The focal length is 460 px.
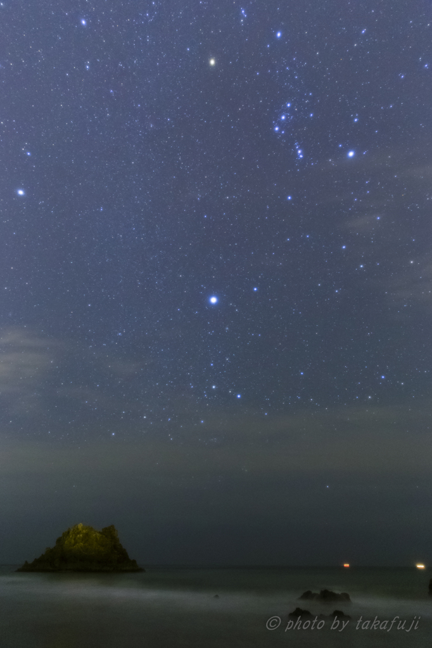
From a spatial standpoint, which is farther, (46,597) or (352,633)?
(46,597)

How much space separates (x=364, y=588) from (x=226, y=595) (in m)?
24.2

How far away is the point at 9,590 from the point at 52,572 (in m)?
20.4

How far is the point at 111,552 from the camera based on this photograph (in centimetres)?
6869

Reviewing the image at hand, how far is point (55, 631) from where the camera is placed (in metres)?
24.2

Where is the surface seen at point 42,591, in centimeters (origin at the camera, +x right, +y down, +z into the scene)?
(-1736, 2678, 4566)

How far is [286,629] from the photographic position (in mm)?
24797

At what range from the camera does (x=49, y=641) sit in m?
21.1

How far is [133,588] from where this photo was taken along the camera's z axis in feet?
173

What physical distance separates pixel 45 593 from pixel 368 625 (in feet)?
103

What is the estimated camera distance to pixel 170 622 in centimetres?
2895

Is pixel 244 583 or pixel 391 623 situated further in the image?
pixel 244 583

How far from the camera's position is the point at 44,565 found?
71.7 meters

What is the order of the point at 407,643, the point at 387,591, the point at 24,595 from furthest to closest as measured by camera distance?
1. the point at 387,591
2. the point at 24,595
3. the point at 407,643

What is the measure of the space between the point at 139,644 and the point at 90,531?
53.0 meters

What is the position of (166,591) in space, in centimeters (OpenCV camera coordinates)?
(-580, 3127, 5331)

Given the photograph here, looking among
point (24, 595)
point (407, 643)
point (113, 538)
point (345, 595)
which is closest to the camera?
point (407, 643)

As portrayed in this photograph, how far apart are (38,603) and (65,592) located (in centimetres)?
992

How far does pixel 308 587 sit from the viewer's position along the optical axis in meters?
62.2

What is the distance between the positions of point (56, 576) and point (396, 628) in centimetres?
5226

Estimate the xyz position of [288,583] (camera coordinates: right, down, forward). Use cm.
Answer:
(1131, 4054, 7131)

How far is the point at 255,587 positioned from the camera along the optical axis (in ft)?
202

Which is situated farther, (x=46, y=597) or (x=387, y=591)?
(x=387, y=591)
